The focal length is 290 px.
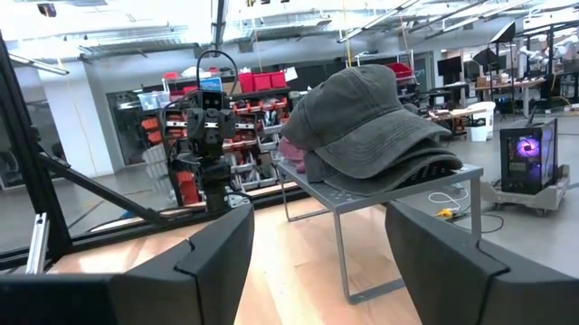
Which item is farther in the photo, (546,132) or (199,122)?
(546,132)

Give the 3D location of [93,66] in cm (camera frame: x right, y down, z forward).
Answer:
(-318.0, -157.7, 462.8)

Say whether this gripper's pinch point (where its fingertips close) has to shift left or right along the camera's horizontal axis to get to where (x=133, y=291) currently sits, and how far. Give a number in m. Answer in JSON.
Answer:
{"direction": "left", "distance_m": 0.032}

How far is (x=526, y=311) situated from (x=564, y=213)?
289.9 cm

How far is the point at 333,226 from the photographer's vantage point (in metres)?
0.607

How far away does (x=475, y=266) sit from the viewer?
0.200 ft

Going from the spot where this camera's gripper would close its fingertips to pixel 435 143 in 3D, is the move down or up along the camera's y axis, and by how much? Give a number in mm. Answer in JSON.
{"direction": "up", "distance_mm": 44}

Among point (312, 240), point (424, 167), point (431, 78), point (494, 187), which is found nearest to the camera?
point (424, 167)

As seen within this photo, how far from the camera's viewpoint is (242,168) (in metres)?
2.449

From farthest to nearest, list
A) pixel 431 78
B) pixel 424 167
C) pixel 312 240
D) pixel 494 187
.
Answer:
pixel 431 78 > pixel 494 187 > pixel 312 240 > pixel 424 167

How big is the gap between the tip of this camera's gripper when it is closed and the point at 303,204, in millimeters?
652

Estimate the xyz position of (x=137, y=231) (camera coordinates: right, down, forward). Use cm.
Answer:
(-37.9, 16.6, 71.0)

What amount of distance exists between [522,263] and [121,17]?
5.060 m

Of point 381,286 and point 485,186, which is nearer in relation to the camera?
point 381,286

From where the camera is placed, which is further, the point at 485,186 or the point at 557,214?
the point at 485,186

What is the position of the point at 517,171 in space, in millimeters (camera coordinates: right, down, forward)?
(1754, 61, 2222)

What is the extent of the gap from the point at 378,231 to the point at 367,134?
26.4 centimetres

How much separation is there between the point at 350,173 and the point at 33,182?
0.688 meters

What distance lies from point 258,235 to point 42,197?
0.488 m

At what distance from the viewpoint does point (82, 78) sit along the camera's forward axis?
4647mm

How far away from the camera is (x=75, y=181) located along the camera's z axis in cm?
65.7

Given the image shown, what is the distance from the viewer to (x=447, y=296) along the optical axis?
0.071 meters

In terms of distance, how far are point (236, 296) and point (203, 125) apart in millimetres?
518

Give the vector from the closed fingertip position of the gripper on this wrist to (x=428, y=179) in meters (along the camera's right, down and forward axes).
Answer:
(0.159, 0.000, 0.249)

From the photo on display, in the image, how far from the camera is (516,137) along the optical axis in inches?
85.22

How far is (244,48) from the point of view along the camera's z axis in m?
4.936

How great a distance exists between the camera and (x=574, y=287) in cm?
4.2
